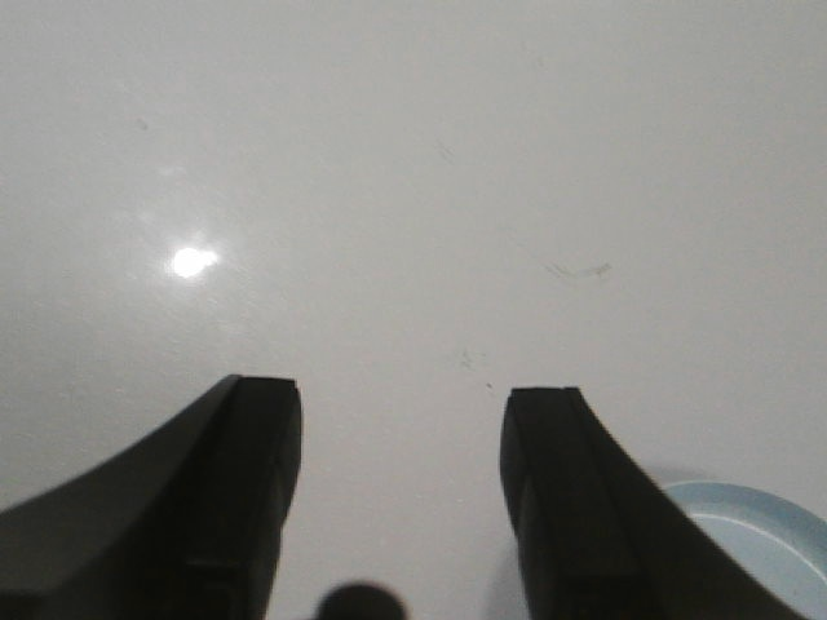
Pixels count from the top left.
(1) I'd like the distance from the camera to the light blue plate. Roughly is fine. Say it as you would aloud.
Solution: Thirty-one centimetres
